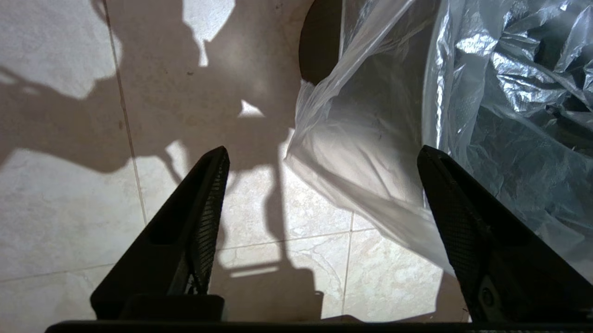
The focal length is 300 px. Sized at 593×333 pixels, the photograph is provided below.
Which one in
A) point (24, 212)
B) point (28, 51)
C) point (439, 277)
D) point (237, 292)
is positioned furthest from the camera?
point (439, 277)

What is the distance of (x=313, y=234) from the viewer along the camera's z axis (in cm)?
48.2

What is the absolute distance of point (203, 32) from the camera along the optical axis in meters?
0.346

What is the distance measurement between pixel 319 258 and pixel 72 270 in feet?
1.165

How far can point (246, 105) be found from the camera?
15.22 inches

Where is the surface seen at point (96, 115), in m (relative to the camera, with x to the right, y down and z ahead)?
(-0.226, -0.063, 0.345)

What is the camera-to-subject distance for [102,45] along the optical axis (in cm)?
32.4

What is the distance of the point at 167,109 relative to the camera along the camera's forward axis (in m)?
0.364

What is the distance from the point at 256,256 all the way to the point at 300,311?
151 millimetres

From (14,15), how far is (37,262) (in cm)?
29.1

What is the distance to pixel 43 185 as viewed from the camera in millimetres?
355

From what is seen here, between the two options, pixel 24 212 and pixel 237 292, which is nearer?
pixel 24 212

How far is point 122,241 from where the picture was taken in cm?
40.6

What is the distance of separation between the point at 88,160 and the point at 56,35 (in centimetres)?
13.7

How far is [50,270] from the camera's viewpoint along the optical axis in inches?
15.48

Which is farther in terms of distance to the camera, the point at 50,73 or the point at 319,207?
the point at 319,207

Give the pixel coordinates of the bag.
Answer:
(487, 115)

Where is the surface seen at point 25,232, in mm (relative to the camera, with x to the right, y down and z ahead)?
(-328, 78, 368)
